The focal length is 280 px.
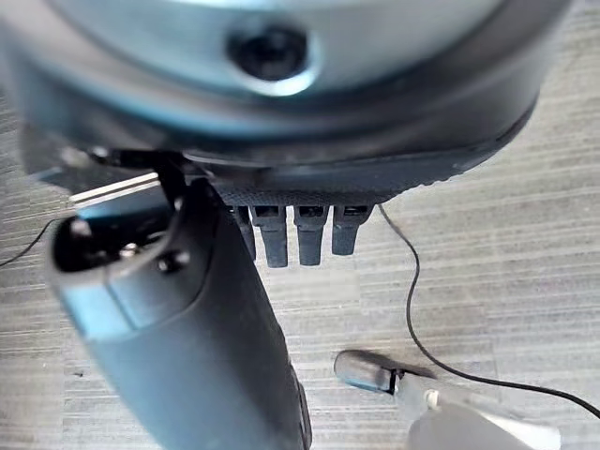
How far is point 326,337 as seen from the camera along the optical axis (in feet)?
2.131

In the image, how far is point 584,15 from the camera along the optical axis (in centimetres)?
64.5

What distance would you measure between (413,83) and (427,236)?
64.6 cm

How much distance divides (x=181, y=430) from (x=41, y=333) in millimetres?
1010

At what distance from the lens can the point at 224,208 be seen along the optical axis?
0.065m

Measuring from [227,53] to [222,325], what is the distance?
0.050m

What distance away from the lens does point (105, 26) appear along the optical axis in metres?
0.039

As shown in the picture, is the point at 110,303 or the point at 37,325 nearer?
the point at 110,303

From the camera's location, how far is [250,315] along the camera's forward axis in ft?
0.228

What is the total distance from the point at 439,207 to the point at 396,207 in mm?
95

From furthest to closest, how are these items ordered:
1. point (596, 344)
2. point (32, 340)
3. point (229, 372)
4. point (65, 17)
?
point (32, 340)
point (596, 344)
point (229, 372)
point (65, 17)

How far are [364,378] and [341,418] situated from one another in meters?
0.118

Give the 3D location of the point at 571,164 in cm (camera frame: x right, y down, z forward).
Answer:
(59.6, -15.5, 61.5)

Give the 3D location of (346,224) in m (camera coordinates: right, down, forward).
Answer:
(0.023, -0.005, 0.137)

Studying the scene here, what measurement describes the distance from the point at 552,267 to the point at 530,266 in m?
0.044

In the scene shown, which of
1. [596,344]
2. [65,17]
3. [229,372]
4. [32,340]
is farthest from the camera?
[32,340]

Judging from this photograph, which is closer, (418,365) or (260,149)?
(260,149)

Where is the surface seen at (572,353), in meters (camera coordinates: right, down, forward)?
(0.555, 0.241, 0.568)

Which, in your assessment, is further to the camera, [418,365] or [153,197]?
[418,365]

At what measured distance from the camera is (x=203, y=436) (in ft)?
0.219

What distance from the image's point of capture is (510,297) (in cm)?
59.7

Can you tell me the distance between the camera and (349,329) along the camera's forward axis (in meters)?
0.646

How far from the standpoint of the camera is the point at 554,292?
0.587 m
